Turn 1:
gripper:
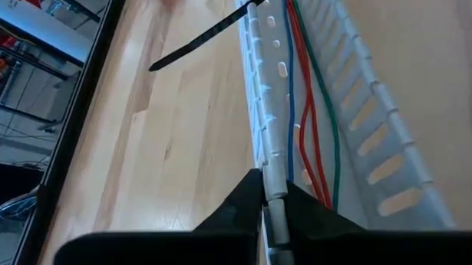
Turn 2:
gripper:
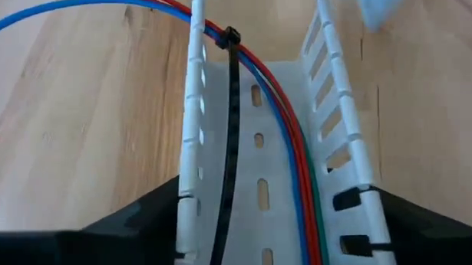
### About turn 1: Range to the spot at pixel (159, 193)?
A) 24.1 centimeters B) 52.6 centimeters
A) 24.1 centimeters

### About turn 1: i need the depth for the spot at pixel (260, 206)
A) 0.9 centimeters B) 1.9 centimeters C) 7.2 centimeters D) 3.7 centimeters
C) 7.2 centimeters

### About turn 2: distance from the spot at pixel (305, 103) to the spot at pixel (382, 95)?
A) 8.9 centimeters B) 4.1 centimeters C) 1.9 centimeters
B) 4.1 centimeters

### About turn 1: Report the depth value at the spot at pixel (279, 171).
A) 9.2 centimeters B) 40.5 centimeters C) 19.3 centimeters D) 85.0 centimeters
A) 9.2 centimeters

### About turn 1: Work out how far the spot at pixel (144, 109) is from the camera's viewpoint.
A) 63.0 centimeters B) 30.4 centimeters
B) 30.4 centimeters

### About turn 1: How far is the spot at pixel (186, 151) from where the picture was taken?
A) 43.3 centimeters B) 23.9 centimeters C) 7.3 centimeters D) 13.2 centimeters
B) 23.9 centimeters

